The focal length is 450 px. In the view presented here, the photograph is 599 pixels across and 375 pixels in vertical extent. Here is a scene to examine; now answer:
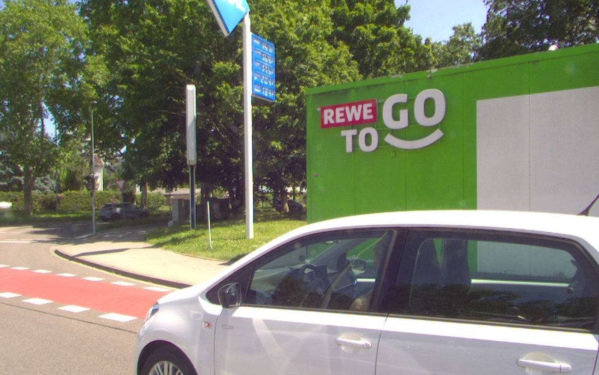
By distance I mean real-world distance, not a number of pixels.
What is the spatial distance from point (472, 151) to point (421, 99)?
1372mm

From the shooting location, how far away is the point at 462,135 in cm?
866

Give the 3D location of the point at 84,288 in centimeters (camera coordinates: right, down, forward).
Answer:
(-398, 179, 817)

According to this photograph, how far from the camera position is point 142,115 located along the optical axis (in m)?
21.5

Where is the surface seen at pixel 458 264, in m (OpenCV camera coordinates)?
(0.94, 0.44, 2.69)

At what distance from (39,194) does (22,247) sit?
4500 centimetres

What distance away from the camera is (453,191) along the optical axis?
8726 millimetres

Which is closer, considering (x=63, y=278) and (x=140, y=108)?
(x=63, y=278)

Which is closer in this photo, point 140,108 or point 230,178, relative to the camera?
point 140,108

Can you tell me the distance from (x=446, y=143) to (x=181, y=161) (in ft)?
59.4

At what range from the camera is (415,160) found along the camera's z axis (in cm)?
909

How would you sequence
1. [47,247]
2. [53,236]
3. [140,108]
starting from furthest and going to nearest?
[140,108], [53,236], [47,247]

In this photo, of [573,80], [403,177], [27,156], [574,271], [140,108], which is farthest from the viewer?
[27,156]

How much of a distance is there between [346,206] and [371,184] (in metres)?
0.74

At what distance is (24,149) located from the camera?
1473 inches

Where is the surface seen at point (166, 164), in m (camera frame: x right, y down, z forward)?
(-6.44, -1.08, 21.72)

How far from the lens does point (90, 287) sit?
26.8 feet

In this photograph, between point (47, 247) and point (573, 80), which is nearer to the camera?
point (573, 80)

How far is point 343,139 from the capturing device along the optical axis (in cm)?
990

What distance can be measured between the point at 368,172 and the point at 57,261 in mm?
8977

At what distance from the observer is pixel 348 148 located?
972 cm

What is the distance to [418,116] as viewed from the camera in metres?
9.00

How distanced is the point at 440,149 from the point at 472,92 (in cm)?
116
